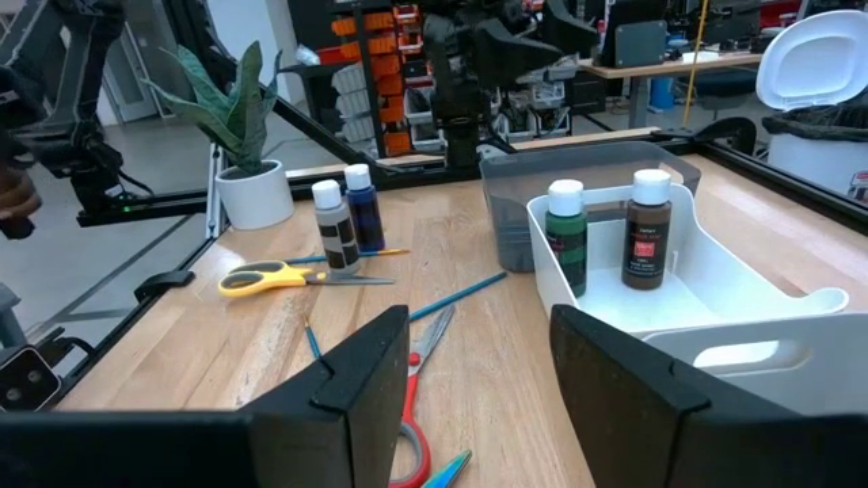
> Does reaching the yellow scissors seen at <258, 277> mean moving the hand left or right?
left
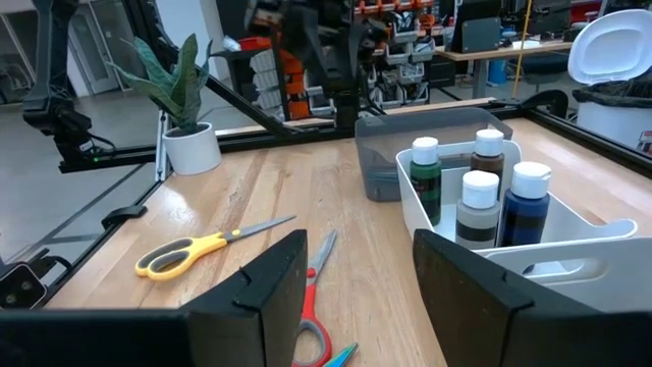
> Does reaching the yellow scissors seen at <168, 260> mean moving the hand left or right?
left
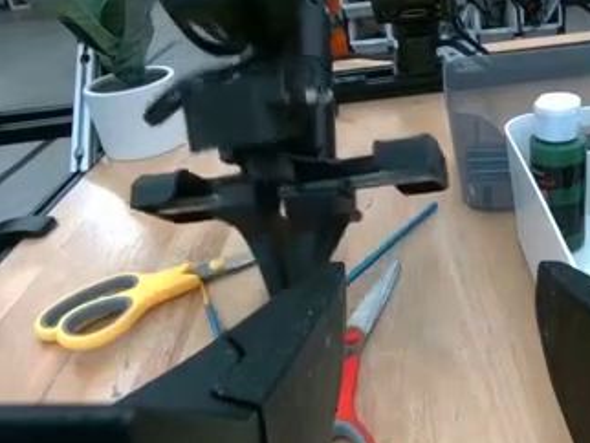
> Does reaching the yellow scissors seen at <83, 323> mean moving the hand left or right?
left
